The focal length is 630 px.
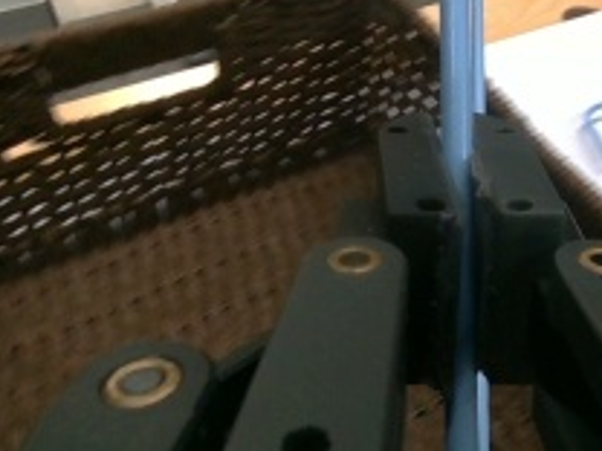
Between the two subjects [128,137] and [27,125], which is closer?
[27,125]

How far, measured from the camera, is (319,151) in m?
0.403

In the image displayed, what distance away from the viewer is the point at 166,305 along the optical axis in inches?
13.10

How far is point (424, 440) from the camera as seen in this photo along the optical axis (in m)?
0.277

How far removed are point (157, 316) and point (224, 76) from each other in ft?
0.421

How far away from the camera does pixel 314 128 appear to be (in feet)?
1.302

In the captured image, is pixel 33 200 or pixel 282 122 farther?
pixel 282 122

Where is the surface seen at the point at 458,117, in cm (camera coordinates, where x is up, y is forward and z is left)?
(1.8, 10.3, -2.7)

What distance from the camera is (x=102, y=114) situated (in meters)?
0.328

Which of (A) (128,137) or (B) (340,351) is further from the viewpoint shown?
(A) (128,137)

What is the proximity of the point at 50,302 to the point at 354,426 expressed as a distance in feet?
1.019

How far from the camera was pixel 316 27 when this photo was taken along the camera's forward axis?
13.51 inches

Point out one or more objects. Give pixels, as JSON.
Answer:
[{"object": "wire", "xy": [458, 166]}]

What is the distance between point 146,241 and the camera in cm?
35.9

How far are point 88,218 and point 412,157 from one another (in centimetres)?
29.2

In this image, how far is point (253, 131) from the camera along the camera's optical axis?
0.379m

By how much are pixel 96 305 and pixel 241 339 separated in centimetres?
7.7

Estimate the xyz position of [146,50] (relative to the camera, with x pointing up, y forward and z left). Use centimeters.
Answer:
(8.3, 31.1, 7.1)
